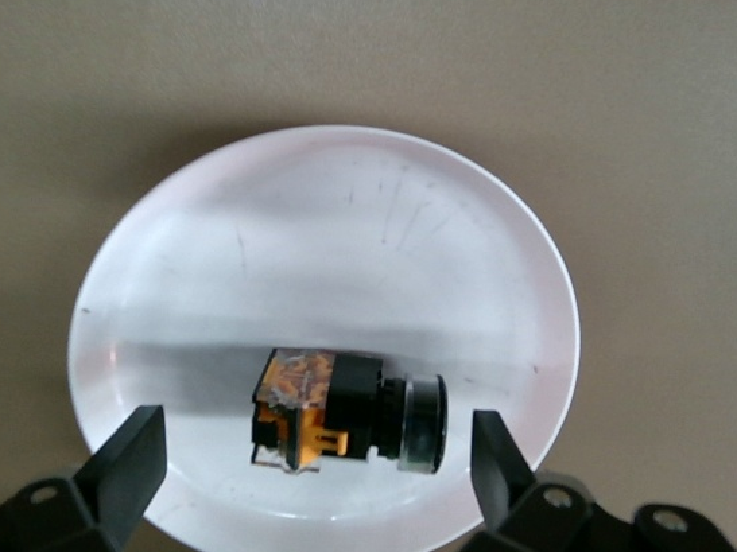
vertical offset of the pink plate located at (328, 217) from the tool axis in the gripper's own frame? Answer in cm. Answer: up by 6.2
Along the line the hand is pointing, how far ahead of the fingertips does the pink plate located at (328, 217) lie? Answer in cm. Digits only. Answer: 3.2
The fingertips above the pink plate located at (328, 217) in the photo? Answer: no
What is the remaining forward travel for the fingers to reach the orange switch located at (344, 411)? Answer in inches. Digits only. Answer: 0.4
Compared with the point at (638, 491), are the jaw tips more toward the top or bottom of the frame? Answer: top
